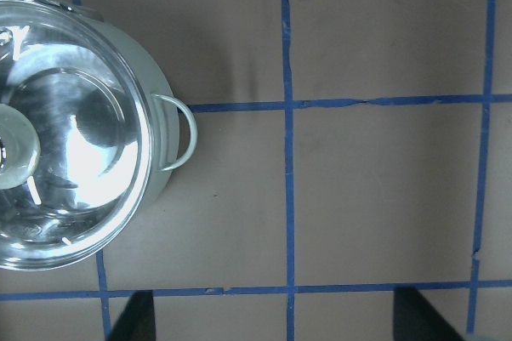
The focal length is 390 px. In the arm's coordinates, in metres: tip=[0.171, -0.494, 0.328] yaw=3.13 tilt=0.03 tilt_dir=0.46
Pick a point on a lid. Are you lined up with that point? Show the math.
Lid: at (66, 125)
Where the gripper would land: (258, 173)
Offset right in the image ≈ -0.206 m
Offset up in the image ≈ 0.066 m
Image right, in the arm's axes = (cos(yaw), sin(yaw)) = (cos(3.13), sin(3.13)) = (-1.000, 0.012)
Image up, in the arm's axes = (-sin(yaw), cos(yaw)) = (-0.012, -1.000)
Move = offset right * image right + offset up * image up = -0.206 * (-1.000, 0.012) + 0.066 * (-0.012, -1.000) = (0.205, -0.068) m
Goal = tip + move = (0.171, -0.494) + (0.205, -0.068) = (0.376, -0.562) m
Distance to move = sqrt(0.205^2 + (-0.068)^2) = 0.216 m
Lined up (within 0.02 m)? 0.216 >= 0.02, so no
